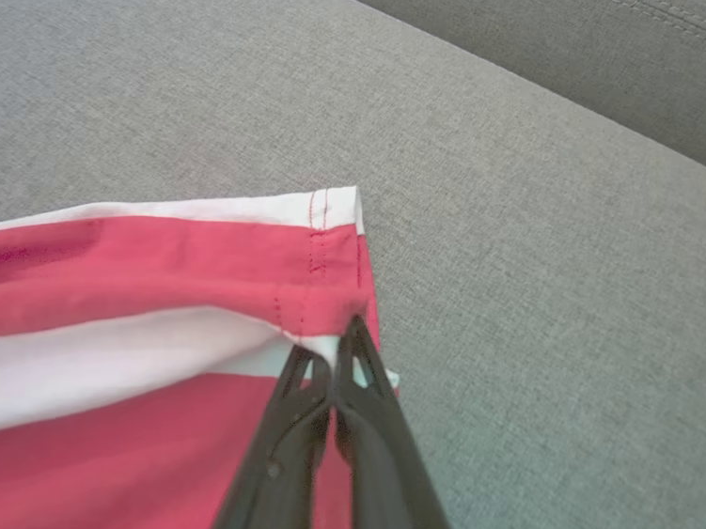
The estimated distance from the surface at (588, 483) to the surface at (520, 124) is 15.4 cm.
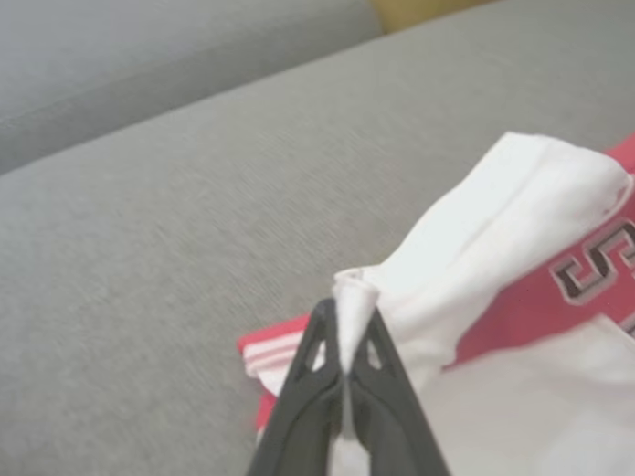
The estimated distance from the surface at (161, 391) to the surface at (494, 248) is 13.9 cm.
